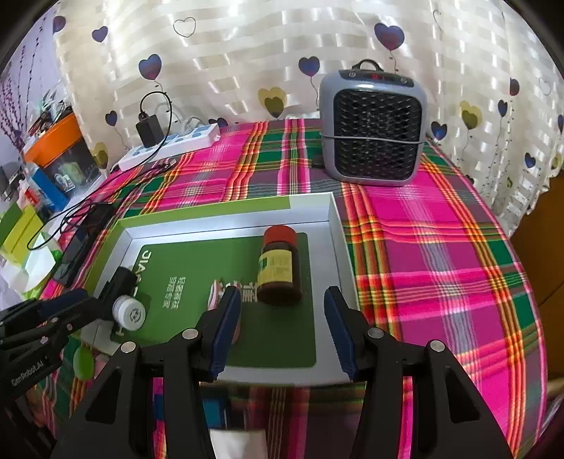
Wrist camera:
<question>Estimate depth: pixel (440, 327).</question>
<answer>12.2cm.</answer>
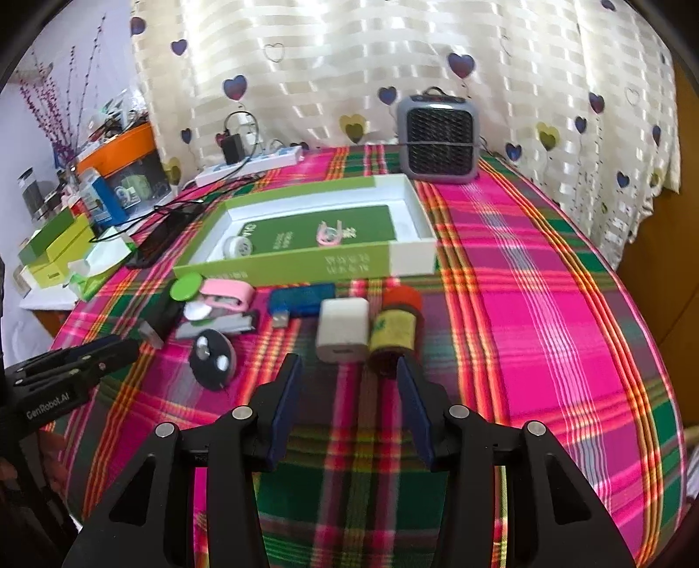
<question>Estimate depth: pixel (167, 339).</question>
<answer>20.1cm.</answer>
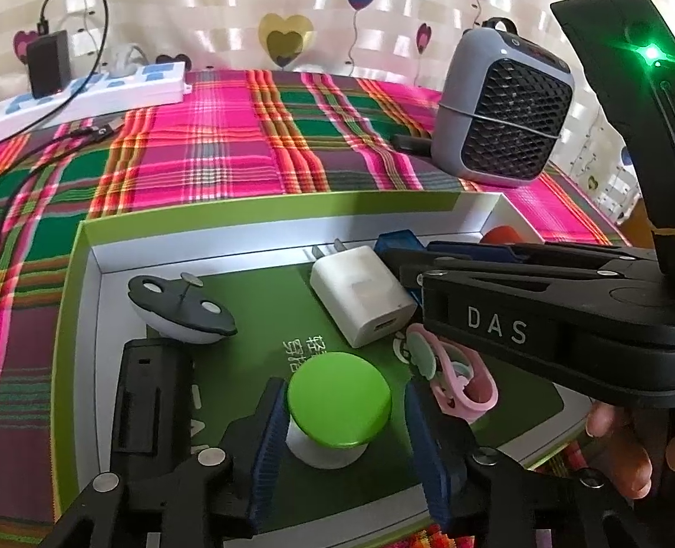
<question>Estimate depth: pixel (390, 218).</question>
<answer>19.8cm.</answer>
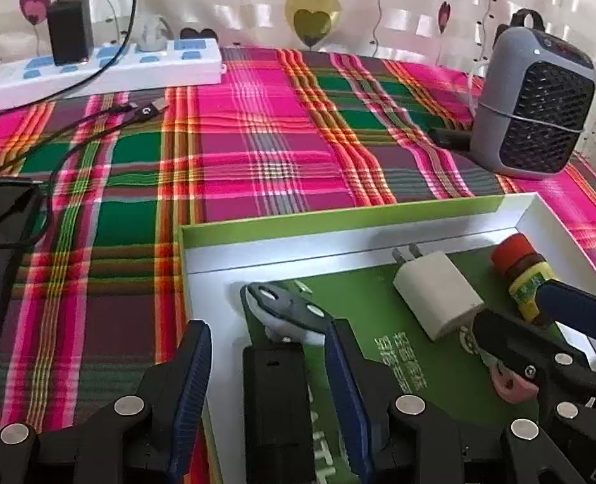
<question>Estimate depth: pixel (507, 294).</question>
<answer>21.7cm.</answer>
